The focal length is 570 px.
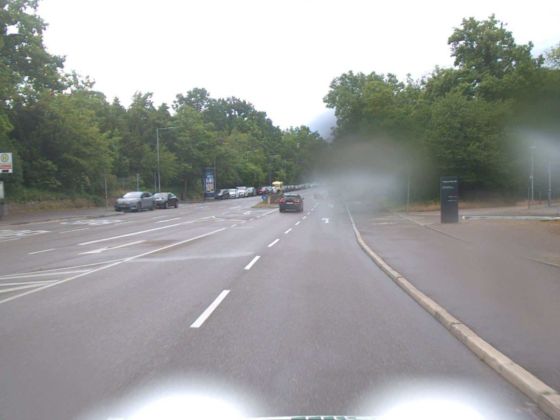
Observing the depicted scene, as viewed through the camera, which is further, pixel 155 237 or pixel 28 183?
pixel 28 183

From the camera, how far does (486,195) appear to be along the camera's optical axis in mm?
46122

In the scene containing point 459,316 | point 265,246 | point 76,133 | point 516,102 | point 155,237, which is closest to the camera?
point 459,316

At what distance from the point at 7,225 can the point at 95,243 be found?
9.42 meters

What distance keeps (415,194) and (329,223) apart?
20.0 meters

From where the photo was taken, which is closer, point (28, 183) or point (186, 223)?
point (186, 223)

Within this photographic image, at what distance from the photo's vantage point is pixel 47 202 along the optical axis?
145 feet

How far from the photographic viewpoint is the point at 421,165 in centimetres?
4169

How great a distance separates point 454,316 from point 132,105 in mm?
74225

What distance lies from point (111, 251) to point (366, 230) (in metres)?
12.4

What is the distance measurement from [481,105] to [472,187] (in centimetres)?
807

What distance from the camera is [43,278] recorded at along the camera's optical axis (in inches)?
448

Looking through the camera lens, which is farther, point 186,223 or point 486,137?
point 486,137

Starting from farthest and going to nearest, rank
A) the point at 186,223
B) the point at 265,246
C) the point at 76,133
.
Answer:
the point at 76,133, the point at 186,223, the point at 265,246

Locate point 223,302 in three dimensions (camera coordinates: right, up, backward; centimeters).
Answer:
(-88, -137, -886)

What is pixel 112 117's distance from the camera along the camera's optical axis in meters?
64.7

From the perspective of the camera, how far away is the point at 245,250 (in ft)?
58.1

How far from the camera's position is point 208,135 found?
248ft

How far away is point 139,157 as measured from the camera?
65842 millimetres

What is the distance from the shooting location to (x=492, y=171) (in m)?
45.7

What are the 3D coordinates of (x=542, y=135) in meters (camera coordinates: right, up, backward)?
(19.24, 5.18, -40.54)

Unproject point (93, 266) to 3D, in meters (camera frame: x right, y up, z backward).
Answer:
(-4.27, -1.24, -13.19)

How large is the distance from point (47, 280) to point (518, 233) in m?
15.5
